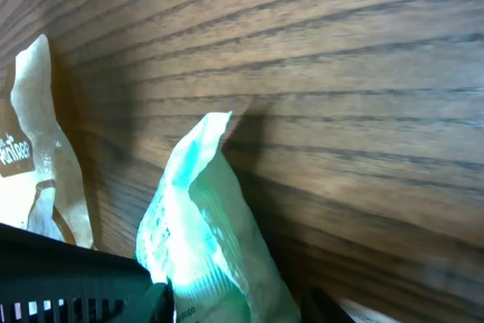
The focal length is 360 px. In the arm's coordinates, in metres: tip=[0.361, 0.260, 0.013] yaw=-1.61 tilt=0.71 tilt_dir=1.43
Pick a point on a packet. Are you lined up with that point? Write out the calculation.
Packet: at (201, 249)
Going straight down, the gripper lands at: (246, 303)
Offset right in the picture ≈ -0.008 m
Offset up in the picture ≈ 0.017 m
Picture right, in the arm's axes = (cos(yaw), sin(yaw)) = (cos(-1.61), sin(-1.61)) = (-0.039, -0.999)
Picture up, in the arm's axes = (-sin(yaw), cos(yaw)) = (0.999, -0.039)
Move = offset right * picture right + offset up * picture up = -0.008 * (-0.039, -0.999) + 0.017 * (0.999, -0.039) = (0.017, 0.007) m
Goal = tip + move = (0.361, 0.260) + (0.017, 0.007) = (0.378, 0.267) m
Length of the move = sqrt(0.017^2 + 0.007^2) = 0.018 m
Lined up (within 0.02 m)? 0.018 < 0.02, so yes
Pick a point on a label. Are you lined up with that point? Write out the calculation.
Label: at (8, 140)
Going straight down, the gripper lands at: (246, 303)
Offset right in the picture ≈ -0.203 m
Offset up in the picture ≈ 0.004 m
Picture right, in the arm's axes = (cos(yaw), sin(yaw)) = (cos(-1.61), sin(-1.61)) = (-0.039, -0.999)
Picture up, in the arm's axes = (-sin(yaw), cos(yaw)) = (0.999, -0.039)
Move = offset right * picture right + offset up * picture up = -0.203 * (-0.039, -0.999) + 0.004 * (0.999, -0.039) = (0.012, 0.203) m
Goal = tip + move = (0.361, 0.260) + (0.012, 0.203) = (0.373, 0.463) m
Length of the move = sqrt(0.012^2 + 0.203^2) = 0.203 m
Lined up (within 0.02 m)? 0.203 >= 0.02, so no
